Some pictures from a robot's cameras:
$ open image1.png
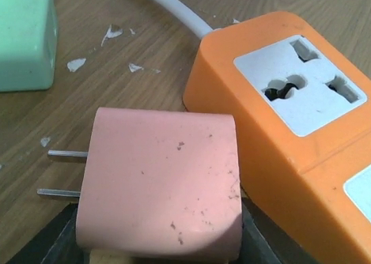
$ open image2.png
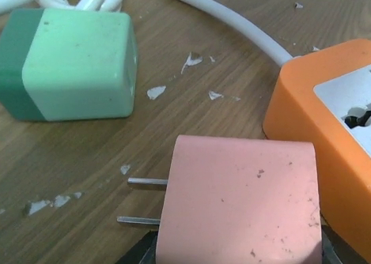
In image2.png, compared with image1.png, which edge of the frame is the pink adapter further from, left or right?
Left
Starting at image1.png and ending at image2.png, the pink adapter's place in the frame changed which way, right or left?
Right
